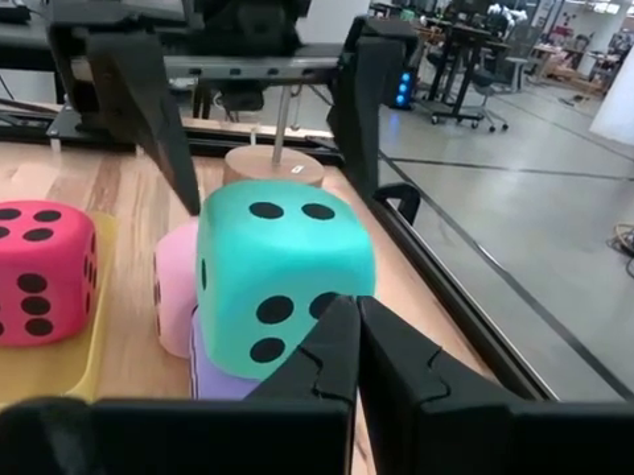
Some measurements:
Does the pink die at <172, 306> appear closer to the camera than the cyan die at <275, 271> in this picture? Yes or no?
Answer: no
Distance of the red die at <20, 271> from the lens?
Answer: The camera is 10.6 inches from the red die at <20, 271>.
camera to the surface at <23, 247> distance pls
Answer: Estimated at 10.7 inches.
Tell me: the purple die at <222, 379> or the surface at <466, 116>, which is nearer the camera?
Answer: The purple die at <222, 379> is nearer.
which is nearer, the surface at <200, 288> or the surface at <555, 182>
Answer: The surface at <200, 288> is closer.
Distance from the cyan die at <275, 271> to the surface at <123, 176>?
Answer: Straight line: 17.4 inches.
distance from camera to the surface at <354, 207>?
Answer: Roughly 23.6 inches.
Which is nearer to us in this shot, the surface at <513, 42> or the surface at <123, 176>?
Answer: Pretty sure it's the surface at <123, 176>.
